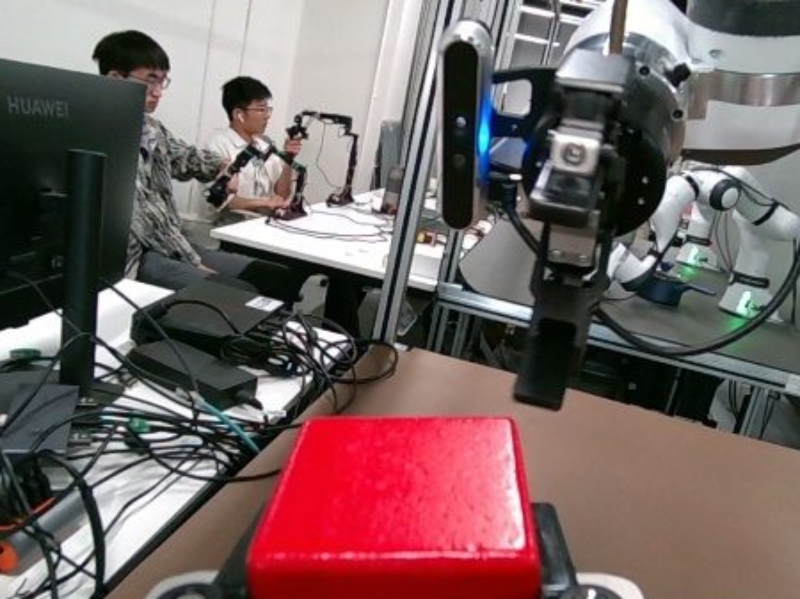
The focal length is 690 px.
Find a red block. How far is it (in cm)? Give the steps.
Pixel: (395, 555)
Endpoints: (249, 557), (537, 557)
Apparent size = 537 - 249 = 288 px
Real size ~ 4.8 cm
Distance from the camera = focal length * real size / apparent size = 690 * 4.8 / 288 = 11.5 cm
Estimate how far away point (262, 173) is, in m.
2.788
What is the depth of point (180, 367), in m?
1.003
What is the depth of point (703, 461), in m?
1.147
